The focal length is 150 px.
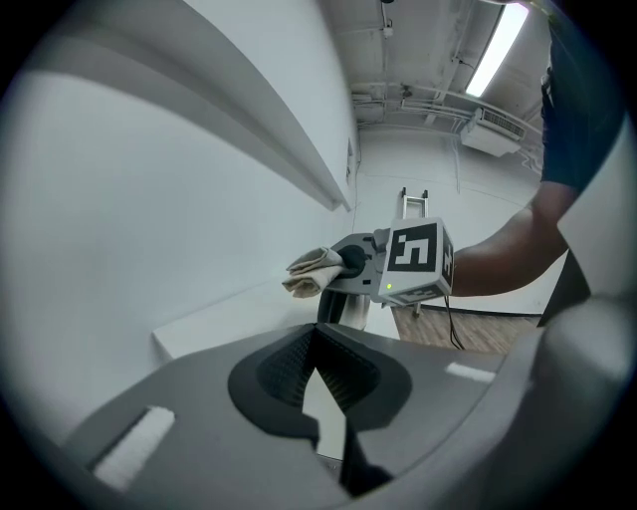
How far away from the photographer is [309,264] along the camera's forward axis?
0.217 meters

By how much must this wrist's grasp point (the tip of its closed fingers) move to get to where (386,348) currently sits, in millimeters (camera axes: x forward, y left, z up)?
(-40, -30, 1)

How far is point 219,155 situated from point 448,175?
298.9cm

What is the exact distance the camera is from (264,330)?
1.237ft

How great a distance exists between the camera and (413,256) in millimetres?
132

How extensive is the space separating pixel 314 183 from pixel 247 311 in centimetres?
96.8

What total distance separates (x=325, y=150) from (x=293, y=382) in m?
0.987

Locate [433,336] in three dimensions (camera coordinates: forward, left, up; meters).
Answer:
(1.463, -1.444, -1.041)

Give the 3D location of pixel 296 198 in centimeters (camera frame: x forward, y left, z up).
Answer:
(86.9, 13.2, 32.9)

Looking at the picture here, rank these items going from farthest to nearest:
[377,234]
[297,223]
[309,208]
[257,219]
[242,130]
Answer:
[309,208] → [297,223] → [257,219] → [242,130] → [377,234]

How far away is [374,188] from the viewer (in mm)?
2138

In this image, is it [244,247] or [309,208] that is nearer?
[244,247]

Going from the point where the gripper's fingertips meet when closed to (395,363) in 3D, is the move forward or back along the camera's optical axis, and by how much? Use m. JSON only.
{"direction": "back", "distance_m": 0.053}

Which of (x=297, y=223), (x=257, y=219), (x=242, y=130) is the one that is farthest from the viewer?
(x=297, y=223)

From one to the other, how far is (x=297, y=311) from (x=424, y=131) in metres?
3.244

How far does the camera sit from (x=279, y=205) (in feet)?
2.373

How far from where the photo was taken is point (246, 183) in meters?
0.497

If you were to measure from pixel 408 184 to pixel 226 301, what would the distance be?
2633 millimetres

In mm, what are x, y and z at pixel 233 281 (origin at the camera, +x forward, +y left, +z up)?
(524, 323, -108)

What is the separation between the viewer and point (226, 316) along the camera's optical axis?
15.72 inches

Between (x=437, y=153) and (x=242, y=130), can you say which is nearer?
(x=242, y=130)

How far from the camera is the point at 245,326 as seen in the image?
14.82 inches

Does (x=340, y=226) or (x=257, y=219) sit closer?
(x=257, y=219)

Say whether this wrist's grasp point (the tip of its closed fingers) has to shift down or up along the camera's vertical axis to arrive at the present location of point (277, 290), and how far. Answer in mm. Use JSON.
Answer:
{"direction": "down", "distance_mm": 116}

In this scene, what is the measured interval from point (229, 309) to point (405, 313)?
2.400 metres

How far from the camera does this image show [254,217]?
57.7 centimetres

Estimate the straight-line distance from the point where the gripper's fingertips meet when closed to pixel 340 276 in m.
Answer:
0.127
